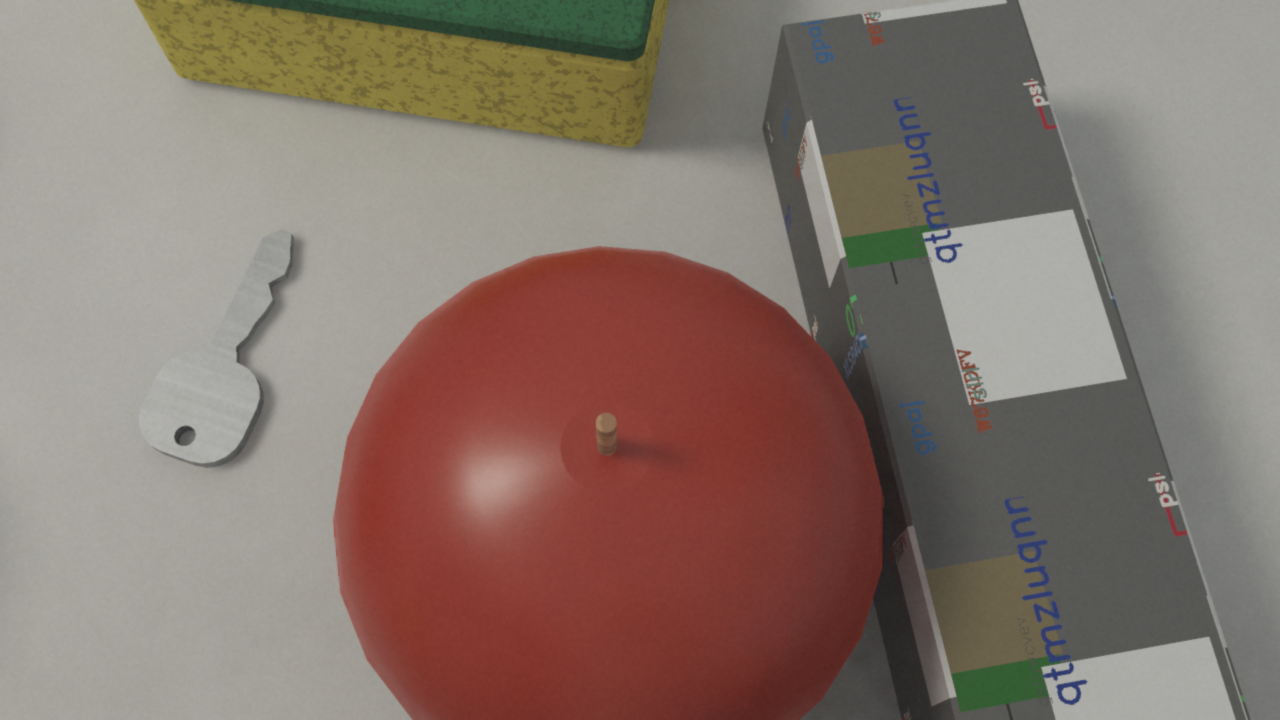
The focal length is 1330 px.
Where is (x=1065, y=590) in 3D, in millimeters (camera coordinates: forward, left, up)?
(204, -65, -35)

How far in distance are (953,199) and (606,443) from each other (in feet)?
0.303

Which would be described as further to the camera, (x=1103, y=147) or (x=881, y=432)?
(x=1103, y=147)

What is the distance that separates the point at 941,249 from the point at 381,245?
110 millimetres

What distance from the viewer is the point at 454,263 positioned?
0.263 m

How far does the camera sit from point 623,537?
6.60 inches

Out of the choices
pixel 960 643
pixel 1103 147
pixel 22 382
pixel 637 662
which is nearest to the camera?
pixel 637 662

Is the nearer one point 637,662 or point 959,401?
point 637,662

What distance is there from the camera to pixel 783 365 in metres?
0.184

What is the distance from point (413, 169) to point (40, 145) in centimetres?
7.6

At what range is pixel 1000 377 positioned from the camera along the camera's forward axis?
0.216 m

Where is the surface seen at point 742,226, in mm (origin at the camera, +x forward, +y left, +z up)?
(267, -21, 27)

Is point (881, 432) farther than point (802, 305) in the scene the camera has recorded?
No

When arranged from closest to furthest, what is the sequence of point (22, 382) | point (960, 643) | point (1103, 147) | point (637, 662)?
point (637, 662), point (960, 643), point (22, 382), point (1103, 147)

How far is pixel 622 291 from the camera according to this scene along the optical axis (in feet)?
0.605

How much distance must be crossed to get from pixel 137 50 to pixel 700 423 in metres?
0.171

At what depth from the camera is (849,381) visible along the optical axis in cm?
23.1

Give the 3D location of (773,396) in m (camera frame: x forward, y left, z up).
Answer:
(0.179, -0.018, -0.005)

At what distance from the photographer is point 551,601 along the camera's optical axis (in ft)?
0.550

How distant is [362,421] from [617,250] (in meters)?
0.045

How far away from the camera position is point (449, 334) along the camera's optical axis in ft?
0.610

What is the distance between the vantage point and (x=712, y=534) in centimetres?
16.9

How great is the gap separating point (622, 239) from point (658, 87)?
3.6 centimetres
